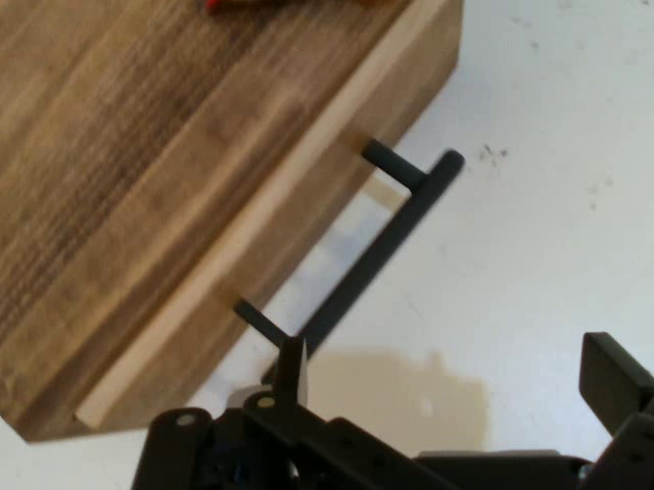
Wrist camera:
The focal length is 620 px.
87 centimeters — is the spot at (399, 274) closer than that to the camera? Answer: Yes.
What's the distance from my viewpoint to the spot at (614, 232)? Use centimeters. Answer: Roughly 40.5 centimeters.
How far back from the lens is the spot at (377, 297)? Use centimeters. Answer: The camera is 42.3 centimeters from the spot at (377, 297).
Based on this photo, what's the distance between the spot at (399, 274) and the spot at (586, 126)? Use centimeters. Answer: Looks like 16.2 centimeters.
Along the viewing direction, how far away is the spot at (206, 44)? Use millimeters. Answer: Its depth is about 331 millimeters.
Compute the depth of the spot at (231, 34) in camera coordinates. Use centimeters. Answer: Depth: 33.0 centimeters.
